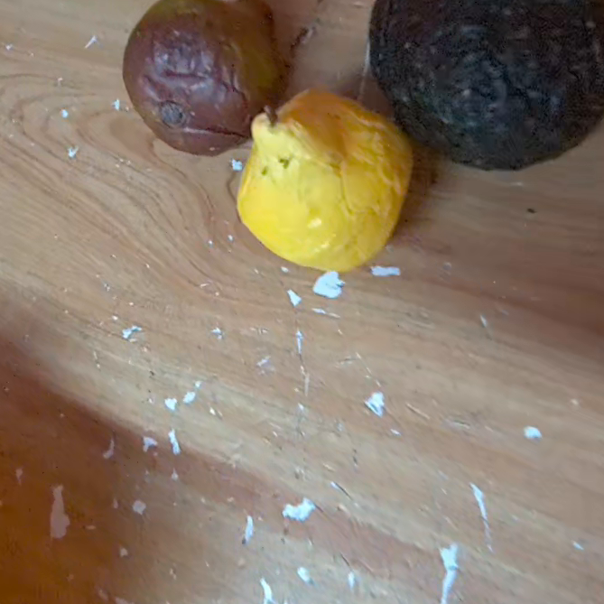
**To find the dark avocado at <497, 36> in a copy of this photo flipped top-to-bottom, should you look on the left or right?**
Right.

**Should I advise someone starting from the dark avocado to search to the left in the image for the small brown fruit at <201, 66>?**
Yes.

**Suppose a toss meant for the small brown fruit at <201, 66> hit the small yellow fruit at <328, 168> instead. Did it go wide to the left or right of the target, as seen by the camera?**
Right.

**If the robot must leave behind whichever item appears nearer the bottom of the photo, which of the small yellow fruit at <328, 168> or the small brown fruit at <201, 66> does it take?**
The small brown fruit.

